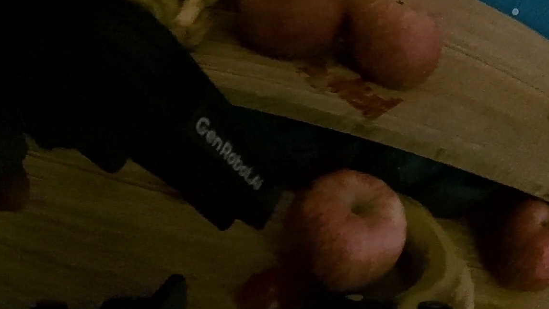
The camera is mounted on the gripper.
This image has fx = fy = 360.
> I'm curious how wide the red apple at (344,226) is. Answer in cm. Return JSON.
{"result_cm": 5.8}
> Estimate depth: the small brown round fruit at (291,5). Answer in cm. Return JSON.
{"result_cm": 18.3}
